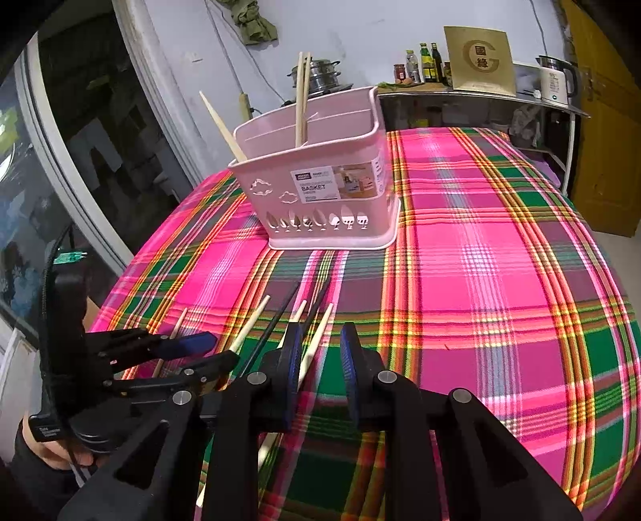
Would you say the spot at (349, 337) lies more than 20 centimetres from where the camera is? (yes/no)
no
So how far away from us is the spot at (296, 445) in this picture?
around 12.8 centimetres
Work out whether the spot at (188, 232) or the spot at (327, 228) is the more distant one.
the spot at (188, 232)
When you look at this picture and think about how far things are from the camera, which would you say is nearer, the spot at (488, 120) or the spot at (282, 240)?
the spot at (282, 240)
Looking at this photo, what's the depth of the spot at (334, 381)?
around 15.5 centimetres
